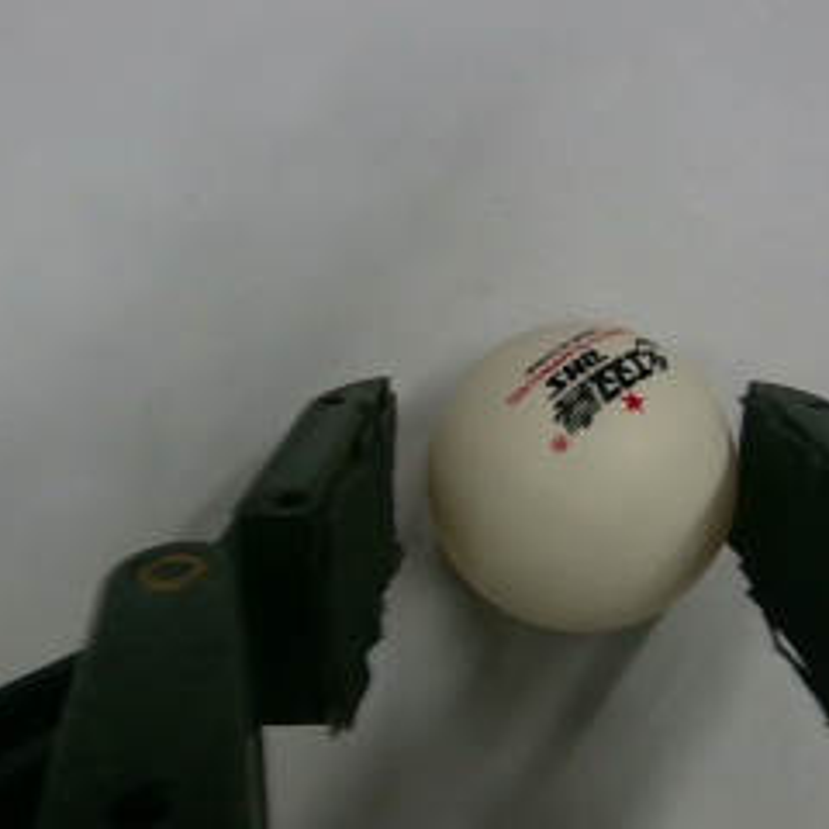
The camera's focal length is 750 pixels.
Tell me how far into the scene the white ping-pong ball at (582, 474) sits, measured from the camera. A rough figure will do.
I'd say 3 in.
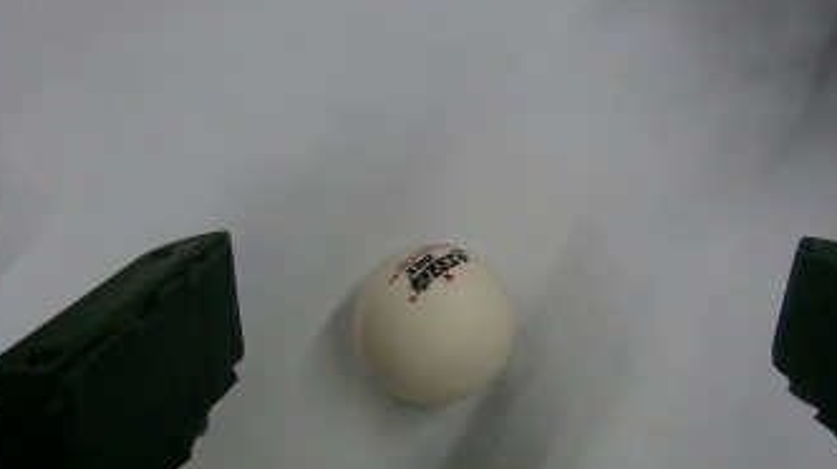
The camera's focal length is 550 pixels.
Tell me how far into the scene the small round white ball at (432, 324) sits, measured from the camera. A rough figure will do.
I'd say 5 in.
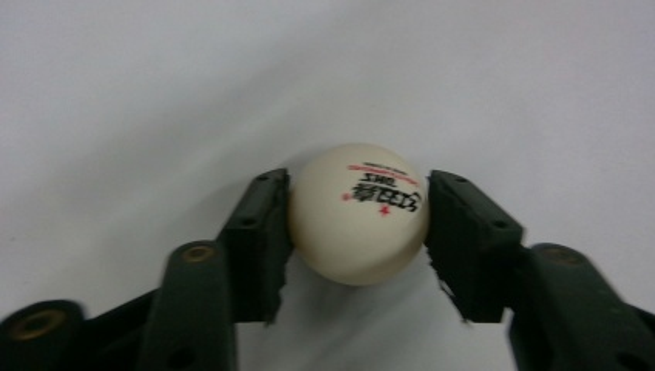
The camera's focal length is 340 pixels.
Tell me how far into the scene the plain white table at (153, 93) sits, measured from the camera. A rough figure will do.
I'd say 5 in.
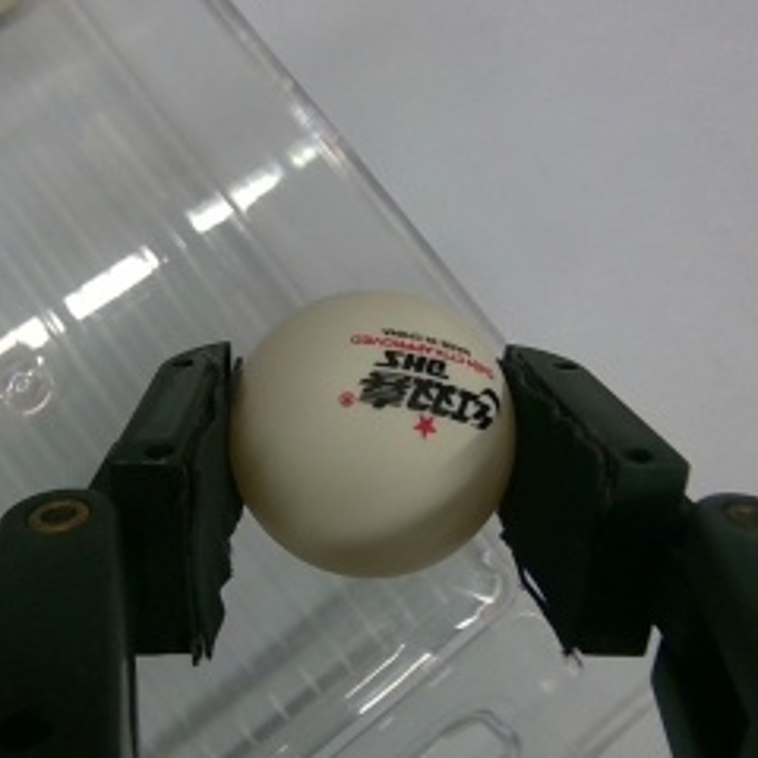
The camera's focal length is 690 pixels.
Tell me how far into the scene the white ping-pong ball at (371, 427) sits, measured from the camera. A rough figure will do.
I'd say 3 in.
